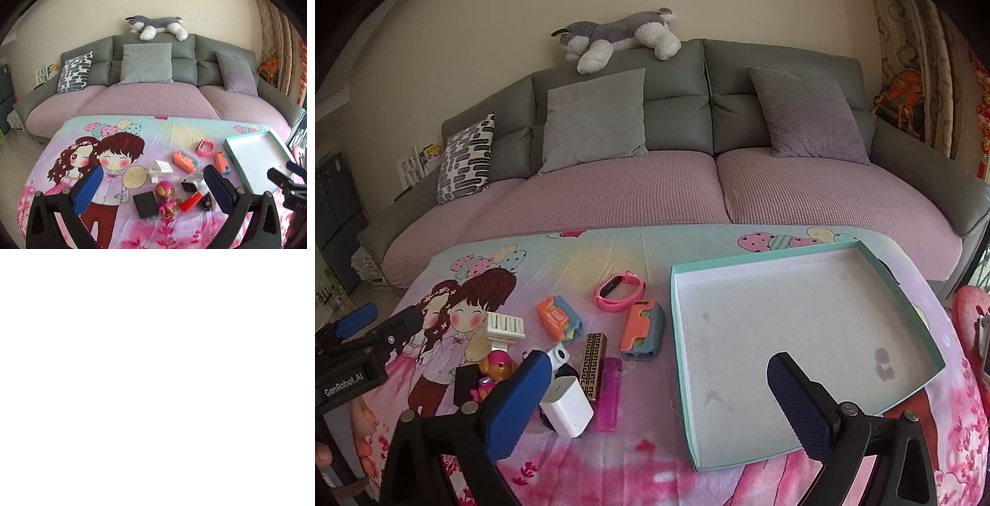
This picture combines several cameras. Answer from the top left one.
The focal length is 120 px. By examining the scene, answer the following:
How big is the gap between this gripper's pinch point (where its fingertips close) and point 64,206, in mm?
101

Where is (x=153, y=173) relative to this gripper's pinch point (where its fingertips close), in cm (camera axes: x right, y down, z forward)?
(0.1, 5.6, 11.3)

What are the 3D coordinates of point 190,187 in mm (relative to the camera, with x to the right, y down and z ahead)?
(79, 117, 221)

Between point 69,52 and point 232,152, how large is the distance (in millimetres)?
1701

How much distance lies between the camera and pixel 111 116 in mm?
487

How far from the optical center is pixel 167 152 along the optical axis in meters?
0.324

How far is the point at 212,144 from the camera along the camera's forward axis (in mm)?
332

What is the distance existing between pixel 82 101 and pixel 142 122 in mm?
516

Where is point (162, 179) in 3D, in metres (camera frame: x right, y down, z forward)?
(0.023, 0.113, 0.267)

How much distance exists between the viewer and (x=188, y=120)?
44.9cm

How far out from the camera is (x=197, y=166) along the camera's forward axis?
10.69 inches

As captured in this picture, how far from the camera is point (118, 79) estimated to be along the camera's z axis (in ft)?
3.087

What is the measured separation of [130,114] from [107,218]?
41.6 centimetres

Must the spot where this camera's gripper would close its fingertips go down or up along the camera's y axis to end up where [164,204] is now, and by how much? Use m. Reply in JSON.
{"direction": "down", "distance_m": 0.100}

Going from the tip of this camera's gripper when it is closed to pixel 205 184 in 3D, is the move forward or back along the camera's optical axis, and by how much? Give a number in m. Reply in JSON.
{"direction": "forward", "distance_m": 0.072}

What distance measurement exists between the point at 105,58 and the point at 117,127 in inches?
36.21

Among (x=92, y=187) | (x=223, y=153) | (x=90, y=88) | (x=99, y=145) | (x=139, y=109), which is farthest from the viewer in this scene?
(x=90, y=88)

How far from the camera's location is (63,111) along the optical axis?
59.3 cm

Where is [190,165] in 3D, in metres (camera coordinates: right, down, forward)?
(0.092, 0.082, 0.271)

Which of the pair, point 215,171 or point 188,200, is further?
point 188,200

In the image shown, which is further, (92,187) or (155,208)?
(155,208)

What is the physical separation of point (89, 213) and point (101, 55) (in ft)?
4.000

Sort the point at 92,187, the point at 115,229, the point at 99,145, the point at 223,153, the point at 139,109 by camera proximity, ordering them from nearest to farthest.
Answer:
the point at 92,187, the point at 115,229, the point at 223,153, the point at 99,145, the point at 139,109

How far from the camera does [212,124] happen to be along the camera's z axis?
42.2cm

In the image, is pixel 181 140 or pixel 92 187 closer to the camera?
pixel 92 187

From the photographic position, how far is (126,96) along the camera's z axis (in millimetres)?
635

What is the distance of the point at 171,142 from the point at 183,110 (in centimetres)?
23.2
